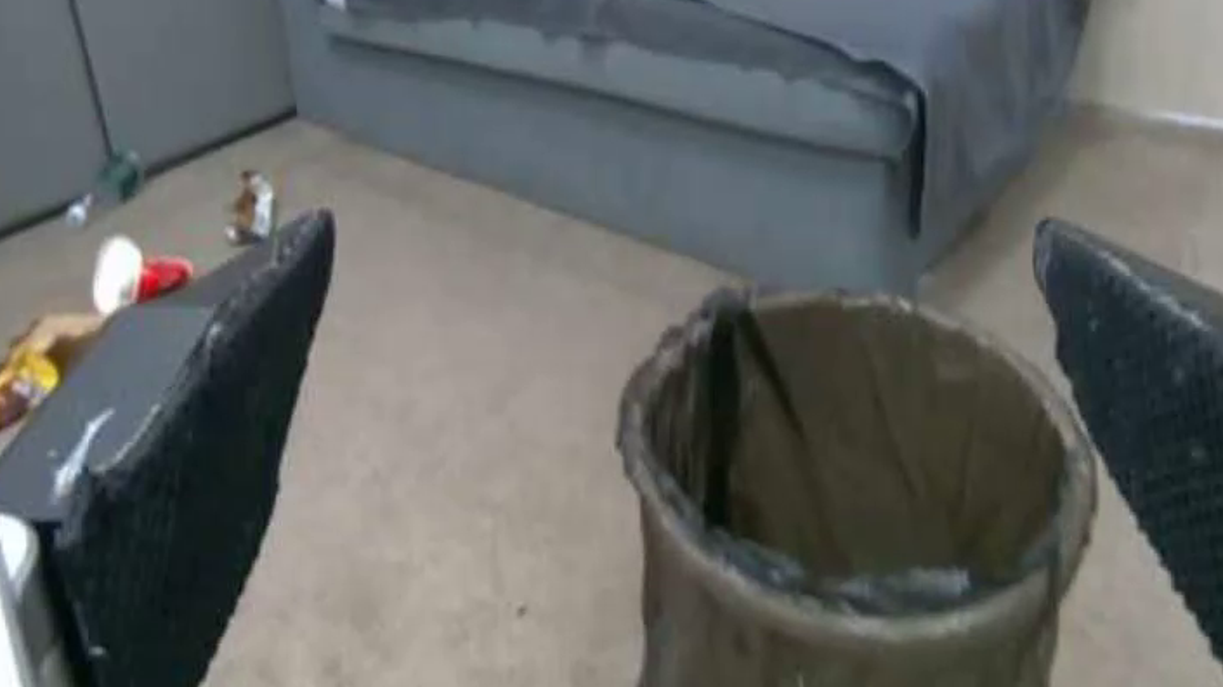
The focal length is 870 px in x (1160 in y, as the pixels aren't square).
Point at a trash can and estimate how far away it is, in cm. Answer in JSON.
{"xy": [859, 554], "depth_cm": 63.1}
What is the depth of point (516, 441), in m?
0.975
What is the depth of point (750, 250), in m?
1.173
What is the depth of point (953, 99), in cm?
96.7
